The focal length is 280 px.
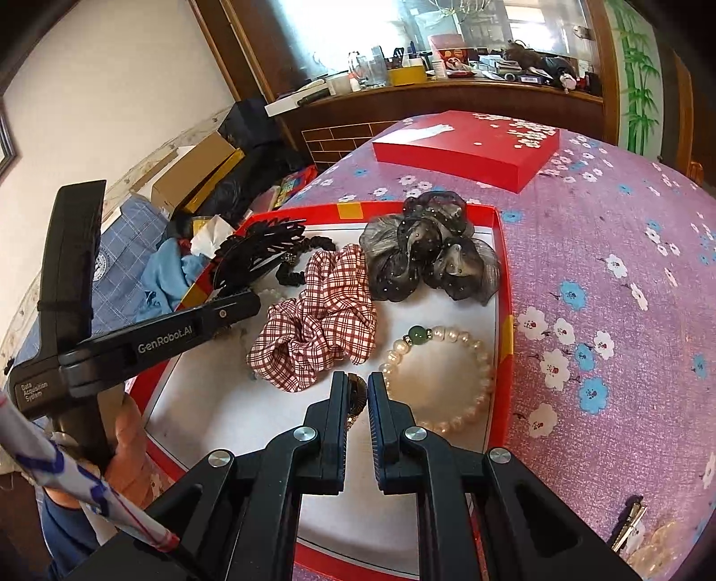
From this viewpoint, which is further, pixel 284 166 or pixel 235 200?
pixel 284 166

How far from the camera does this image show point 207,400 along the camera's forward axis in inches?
7.25

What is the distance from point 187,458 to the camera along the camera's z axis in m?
0.156

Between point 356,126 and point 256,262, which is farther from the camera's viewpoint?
point 356,126

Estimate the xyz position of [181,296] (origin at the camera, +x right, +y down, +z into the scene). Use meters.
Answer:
(-0.526, -0.036, 0.723)

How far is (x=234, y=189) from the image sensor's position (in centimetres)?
85.7

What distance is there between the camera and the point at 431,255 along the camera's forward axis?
157mm

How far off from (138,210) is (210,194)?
1.312ft

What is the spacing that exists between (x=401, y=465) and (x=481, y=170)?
1.050ft

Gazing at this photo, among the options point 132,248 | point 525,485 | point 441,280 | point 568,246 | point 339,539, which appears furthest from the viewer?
point 132,248

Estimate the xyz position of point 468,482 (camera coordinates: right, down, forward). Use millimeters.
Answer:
(34, 51, 64)

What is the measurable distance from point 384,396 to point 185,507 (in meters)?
0.080

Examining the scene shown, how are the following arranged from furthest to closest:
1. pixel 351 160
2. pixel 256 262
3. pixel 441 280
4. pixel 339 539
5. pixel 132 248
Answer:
pixel 132 248 > pixel 351 160 > pixel 256 262 > pixel 441 280 > pixel 339 539

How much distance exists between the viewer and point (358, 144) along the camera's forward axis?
84.2 cm

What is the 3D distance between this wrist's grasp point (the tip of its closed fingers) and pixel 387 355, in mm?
38

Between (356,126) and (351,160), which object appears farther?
(356,126)

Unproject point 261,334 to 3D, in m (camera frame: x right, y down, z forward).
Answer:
(-0.056, 0.016, 0.161)

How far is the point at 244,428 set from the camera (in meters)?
0.163

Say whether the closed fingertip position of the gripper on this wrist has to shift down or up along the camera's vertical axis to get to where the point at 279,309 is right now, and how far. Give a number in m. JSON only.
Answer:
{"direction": "up", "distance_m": 0.036}

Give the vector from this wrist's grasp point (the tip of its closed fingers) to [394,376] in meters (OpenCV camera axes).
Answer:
(0.023, 0.003, 0.029)

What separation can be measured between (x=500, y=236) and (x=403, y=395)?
0.134 m

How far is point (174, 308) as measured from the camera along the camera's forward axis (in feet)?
2.406

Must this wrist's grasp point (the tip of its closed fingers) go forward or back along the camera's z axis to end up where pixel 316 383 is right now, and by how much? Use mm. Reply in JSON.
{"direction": "forward", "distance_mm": 40}

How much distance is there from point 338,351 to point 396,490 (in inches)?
3.83

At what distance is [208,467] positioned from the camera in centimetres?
6.1

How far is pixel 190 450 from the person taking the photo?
0.525ft

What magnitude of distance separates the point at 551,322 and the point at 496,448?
128mm
